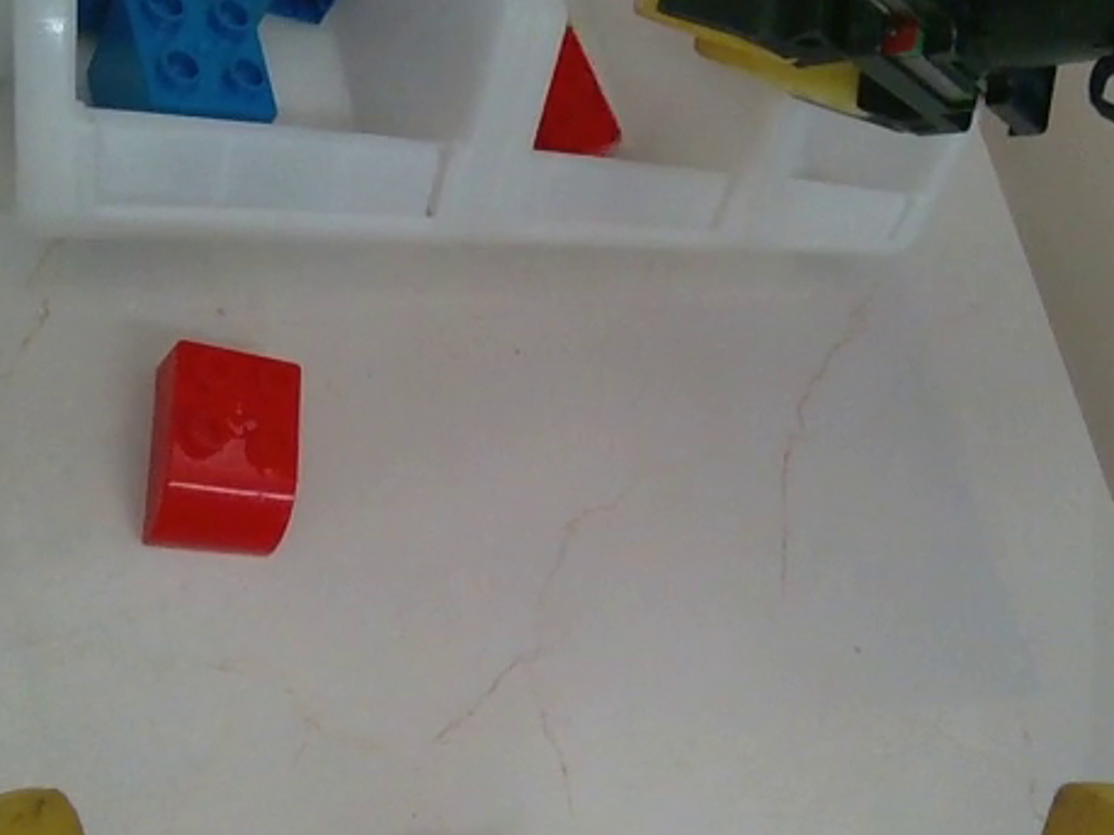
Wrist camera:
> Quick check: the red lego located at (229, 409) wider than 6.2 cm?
no
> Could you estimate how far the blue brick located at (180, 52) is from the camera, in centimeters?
The blue brick located at (180, 52) sits about 22.1 cm away.
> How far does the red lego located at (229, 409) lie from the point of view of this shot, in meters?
0.231 m, roughly.
